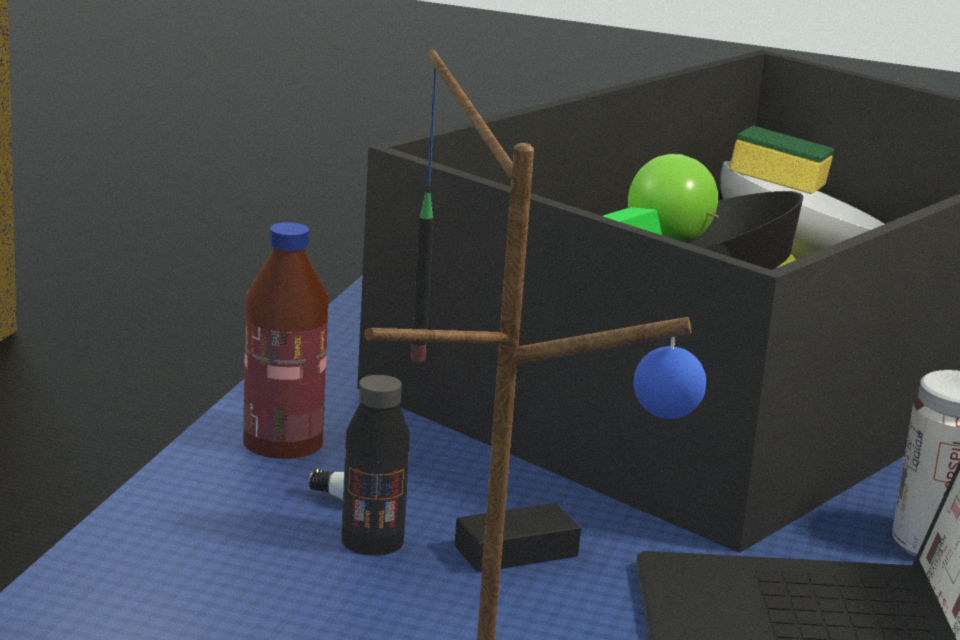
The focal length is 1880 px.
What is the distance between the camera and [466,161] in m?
1.653

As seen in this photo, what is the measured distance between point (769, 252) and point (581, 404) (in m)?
0.242

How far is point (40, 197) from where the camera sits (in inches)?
165.79

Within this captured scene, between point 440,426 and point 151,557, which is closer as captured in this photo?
point 151,557

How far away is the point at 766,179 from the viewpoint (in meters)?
1.832

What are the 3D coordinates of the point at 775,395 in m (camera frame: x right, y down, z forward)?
(0.217, 0.055, 1.381)

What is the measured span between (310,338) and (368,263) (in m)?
0.142

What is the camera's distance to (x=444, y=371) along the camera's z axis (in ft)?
5.154

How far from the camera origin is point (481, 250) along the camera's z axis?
4.955ft

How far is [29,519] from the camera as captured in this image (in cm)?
281.6

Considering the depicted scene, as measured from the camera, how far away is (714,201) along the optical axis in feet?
5.256

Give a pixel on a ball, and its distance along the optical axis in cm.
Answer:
(669, 382), 101.8 cm

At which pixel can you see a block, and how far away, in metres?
(521, 536), 1.360 metres

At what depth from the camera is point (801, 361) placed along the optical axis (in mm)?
1397

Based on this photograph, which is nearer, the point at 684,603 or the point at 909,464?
the point at 684,603

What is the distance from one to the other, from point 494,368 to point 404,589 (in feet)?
0.860

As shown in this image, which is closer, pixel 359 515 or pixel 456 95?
pixel 456 95

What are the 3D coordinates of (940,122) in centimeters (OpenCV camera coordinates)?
(45.7, -19.6, 186.9)

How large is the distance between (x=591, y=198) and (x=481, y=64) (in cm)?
387.2
